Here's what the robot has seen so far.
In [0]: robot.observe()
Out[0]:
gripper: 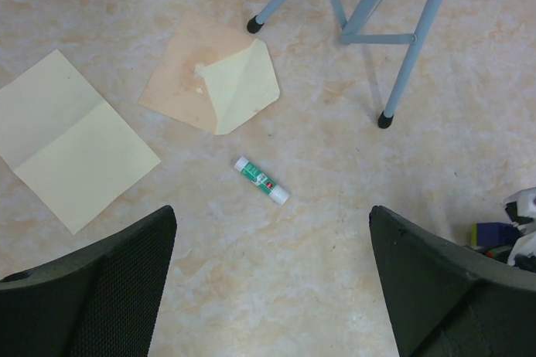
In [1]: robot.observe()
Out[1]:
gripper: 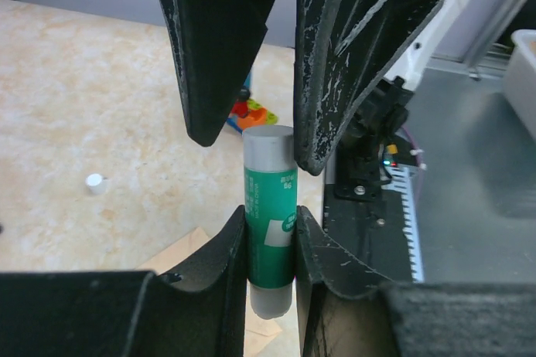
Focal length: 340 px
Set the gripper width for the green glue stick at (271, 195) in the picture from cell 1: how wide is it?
Looks like 18 millimeters.
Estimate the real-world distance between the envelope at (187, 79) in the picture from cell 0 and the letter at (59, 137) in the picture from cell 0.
Around 181 millimeters, point to point.
